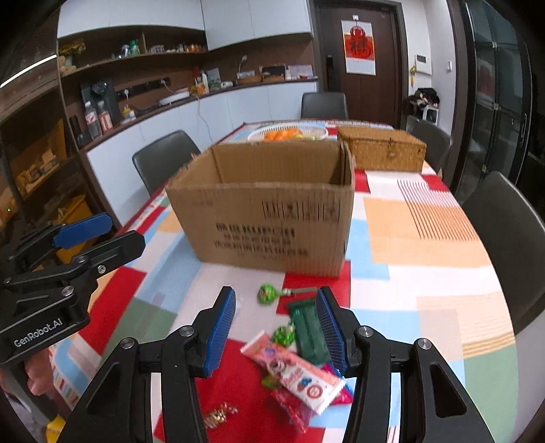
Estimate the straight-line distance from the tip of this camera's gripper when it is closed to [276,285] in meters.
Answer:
0.169

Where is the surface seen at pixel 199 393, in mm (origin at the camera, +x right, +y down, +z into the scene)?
(-90, 188, 184)

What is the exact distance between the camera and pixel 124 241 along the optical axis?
10.6 centimetres

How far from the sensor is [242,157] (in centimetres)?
34.4

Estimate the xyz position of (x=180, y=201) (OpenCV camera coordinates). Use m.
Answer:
(-0.122, -0.043, 0.249)

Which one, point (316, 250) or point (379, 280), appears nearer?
point (316, 250)

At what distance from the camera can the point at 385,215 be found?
37.7 cm

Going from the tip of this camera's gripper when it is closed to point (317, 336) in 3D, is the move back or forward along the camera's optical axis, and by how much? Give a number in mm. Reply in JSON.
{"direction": "forward", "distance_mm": 92}

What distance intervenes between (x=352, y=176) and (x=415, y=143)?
442 millimetres

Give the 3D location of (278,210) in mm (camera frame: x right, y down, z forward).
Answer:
(2, -26, 224)

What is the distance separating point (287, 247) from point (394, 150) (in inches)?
17.55

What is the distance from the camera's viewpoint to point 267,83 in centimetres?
161.2

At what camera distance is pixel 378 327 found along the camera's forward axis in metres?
0.223

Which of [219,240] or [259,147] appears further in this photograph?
[259,147]

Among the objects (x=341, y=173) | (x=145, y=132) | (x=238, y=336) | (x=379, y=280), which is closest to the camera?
(x=238, y=336)

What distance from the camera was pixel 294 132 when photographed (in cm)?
66.2

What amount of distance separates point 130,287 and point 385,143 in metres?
0.670

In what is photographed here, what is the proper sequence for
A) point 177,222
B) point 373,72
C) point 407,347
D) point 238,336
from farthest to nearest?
point 373,72
point 177,222
point 238,336
point 407,347

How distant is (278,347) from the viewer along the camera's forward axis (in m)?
0.211

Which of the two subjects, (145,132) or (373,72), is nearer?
(145,132)

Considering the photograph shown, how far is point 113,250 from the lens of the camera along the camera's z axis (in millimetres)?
99

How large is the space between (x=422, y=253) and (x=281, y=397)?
30.9 cm

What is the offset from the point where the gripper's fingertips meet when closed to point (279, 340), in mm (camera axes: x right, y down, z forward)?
(3, 83, 87)

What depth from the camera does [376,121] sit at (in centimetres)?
197.9

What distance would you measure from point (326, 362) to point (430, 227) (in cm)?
32.6

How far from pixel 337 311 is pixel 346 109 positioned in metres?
1.782

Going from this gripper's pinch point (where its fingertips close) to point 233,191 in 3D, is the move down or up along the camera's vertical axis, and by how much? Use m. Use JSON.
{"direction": "up", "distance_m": 0.083}
